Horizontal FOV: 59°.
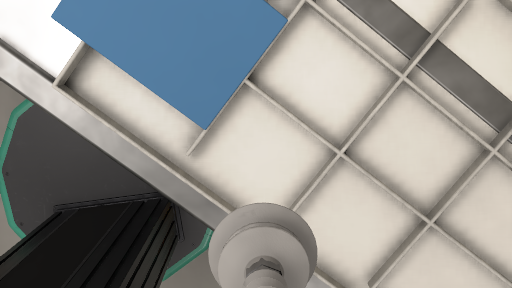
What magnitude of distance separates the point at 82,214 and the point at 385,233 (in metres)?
0.765

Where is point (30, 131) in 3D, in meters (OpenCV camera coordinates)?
(-0.518, -0.029, 1.032)

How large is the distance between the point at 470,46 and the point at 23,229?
3.449ft

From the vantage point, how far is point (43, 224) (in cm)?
96.9

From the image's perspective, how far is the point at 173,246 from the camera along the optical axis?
1.006 meters

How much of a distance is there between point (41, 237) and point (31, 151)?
0.805ft

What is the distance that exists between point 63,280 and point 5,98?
78.7 cm

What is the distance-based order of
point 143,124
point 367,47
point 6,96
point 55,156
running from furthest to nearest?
point 6,96, point 55,156, point 143,124, point 367,47

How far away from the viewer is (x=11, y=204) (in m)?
1.066

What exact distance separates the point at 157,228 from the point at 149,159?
0.508 metres

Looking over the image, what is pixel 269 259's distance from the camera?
0.166m

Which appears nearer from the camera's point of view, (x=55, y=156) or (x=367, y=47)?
(x=367, y=47)

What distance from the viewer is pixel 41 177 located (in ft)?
3.456

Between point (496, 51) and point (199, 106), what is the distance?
0.888 feet

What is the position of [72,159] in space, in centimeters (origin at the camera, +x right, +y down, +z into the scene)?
(-42.7, 3.6, 104.6)

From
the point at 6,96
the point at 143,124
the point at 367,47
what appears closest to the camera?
the point at 367,47

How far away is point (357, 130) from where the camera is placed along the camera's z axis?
40.4 cm

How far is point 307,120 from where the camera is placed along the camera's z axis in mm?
415

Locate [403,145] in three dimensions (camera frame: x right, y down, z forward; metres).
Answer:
(0.138, 0.001, 0.420)

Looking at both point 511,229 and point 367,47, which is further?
point 511,229

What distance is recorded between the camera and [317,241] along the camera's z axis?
43.8 centimetres

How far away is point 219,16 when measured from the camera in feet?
1.242
